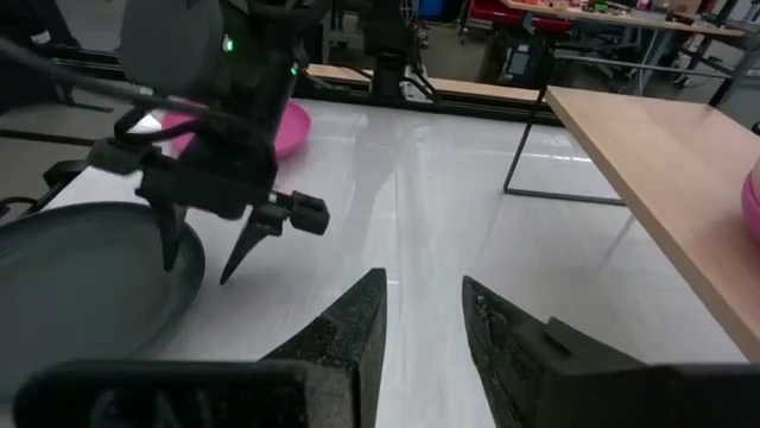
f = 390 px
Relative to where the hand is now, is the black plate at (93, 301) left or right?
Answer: Left, I think.
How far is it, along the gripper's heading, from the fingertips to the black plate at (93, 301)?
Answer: About 17.3cm, forward only.
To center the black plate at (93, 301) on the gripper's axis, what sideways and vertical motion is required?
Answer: Move the gripper 24.9cm left and 12.1cm down.
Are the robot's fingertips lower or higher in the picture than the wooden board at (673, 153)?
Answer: The robot's fingertips are lower in the picture.
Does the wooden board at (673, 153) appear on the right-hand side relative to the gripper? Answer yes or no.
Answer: Yes.
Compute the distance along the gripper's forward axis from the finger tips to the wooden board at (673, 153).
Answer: Looks like 22.7cm.
